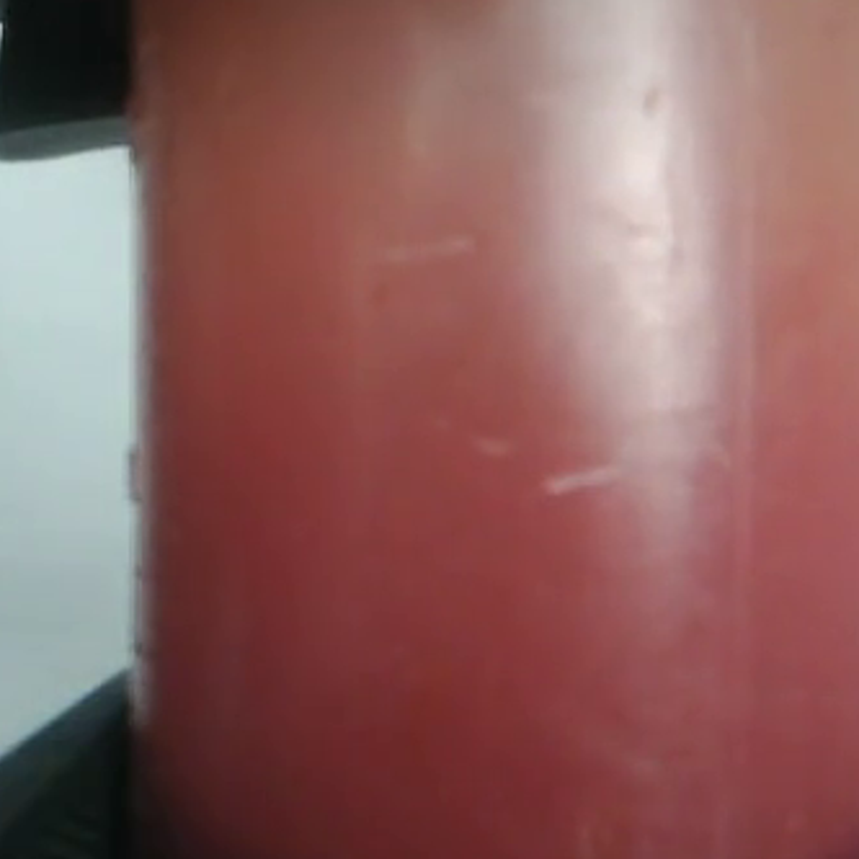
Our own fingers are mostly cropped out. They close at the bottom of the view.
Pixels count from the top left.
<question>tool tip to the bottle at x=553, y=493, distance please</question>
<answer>4.9 cm</answer>
